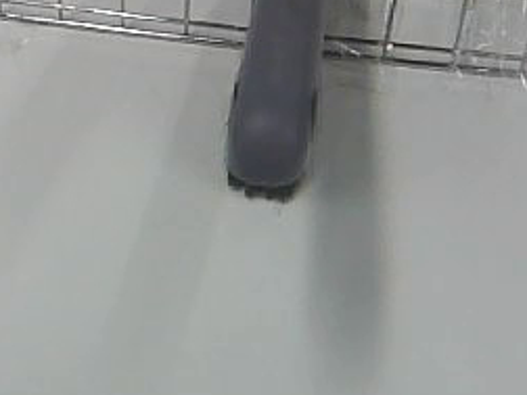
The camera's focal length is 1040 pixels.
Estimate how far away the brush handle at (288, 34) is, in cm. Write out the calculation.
True size ≈ 3.4 cm
Opposite edges: (250, 28), (325, 40)
Size in the image = sqrt((325 - 250)^2 + (40 - 28)^2) = 76 px
Distance from the camera = focal length * true size / size in the image = 1040 * 3.4 / 76 = 46.5 cm
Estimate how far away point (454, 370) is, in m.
0.43
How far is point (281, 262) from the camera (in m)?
0.47
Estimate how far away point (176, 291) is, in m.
0.46
